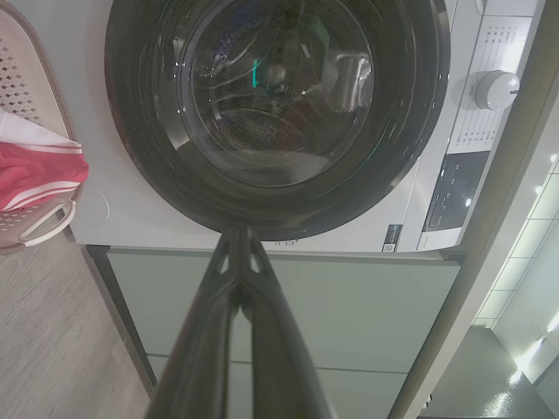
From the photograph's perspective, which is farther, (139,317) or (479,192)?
(139,317)

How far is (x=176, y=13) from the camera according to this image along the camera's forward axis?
15.65 inches

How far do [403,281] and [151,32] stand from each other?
0.684m

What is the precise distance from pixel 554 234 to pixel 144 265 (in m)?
1.080

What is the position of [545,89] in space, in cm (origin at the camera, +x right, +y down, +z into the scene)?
(42.2, -19.1, 48.2)

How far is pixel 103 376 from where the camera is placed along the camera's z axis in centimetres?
75.8

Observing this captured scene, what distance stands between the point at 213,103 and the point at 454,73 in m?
0.383

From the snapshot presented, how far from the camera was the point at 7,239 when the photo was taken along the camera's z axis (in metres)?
0.348

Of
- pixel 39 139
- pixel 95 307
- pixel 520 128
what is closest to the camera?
pixel 39 139

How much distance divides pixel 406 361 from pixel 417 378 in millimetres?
82

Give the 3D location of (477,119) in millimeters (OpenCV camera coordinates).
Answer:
(323, -148, 498)

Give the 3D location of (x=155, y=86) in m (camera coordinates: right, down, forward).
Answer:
(-0.192, -0.193, 0.431)

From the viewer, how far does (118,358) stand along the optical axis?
846 millimetres

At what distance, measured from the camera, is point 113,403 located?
0.800 metres

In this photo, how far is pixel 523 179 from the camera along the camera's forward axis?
54.5cm

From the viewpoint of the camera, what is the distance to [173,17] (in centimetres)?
39.9

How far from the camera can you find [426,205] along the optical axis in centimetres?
56.8

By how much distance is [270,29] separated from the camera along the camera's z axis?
455 millimetres

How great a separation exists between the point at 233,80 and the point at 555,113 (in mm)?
529

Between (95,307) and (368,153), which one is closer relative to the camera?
(368,153)

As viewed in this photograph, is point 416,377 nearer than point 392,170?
No

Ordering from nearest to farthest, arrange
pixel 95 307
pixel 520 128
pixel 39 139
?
pixel 39 139 → pixel 520 128 → pixel 95 307

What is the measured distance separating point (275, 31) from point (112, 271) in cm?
66.8
